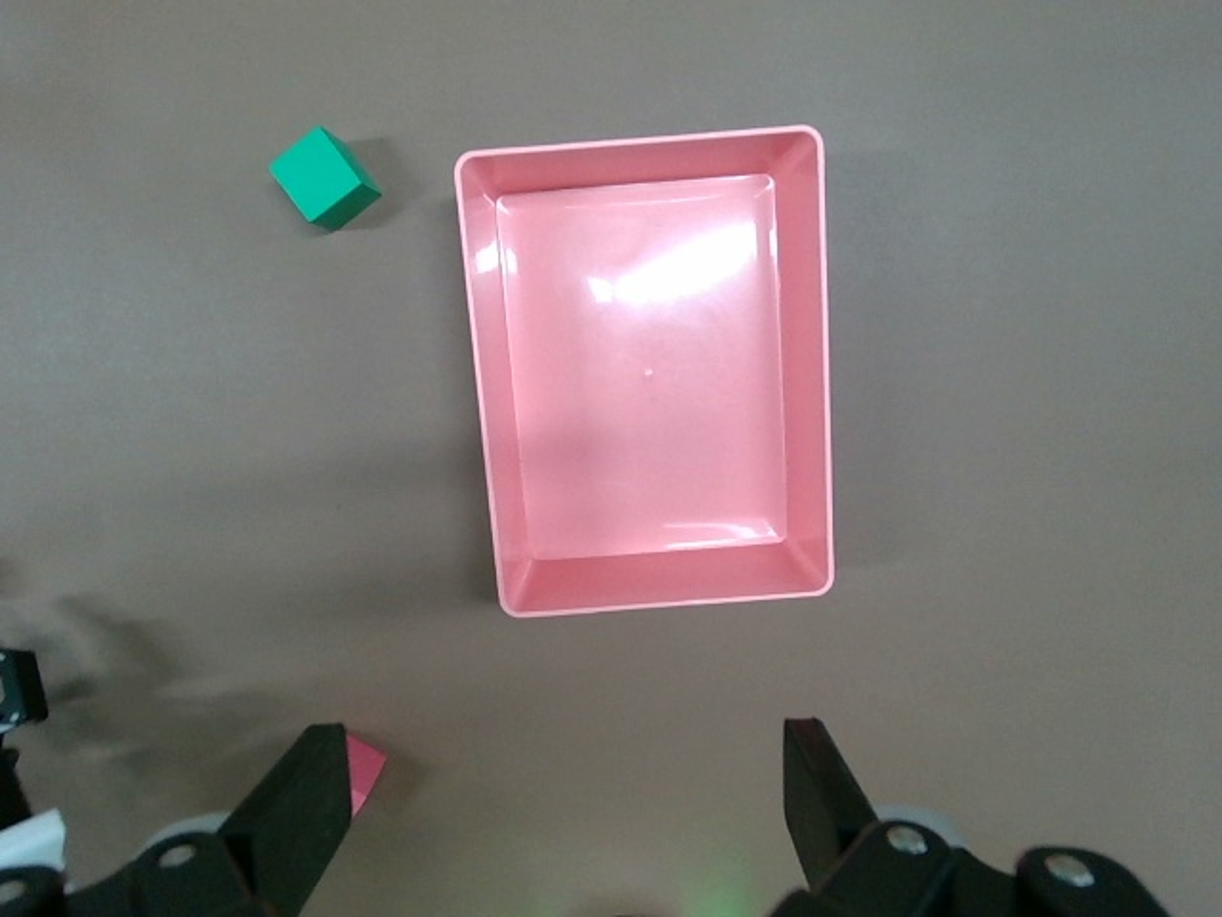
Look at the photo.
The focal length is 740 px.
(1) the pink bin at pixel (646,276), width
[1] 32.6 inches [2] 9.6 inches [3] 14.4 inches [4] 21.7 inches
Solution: [2]
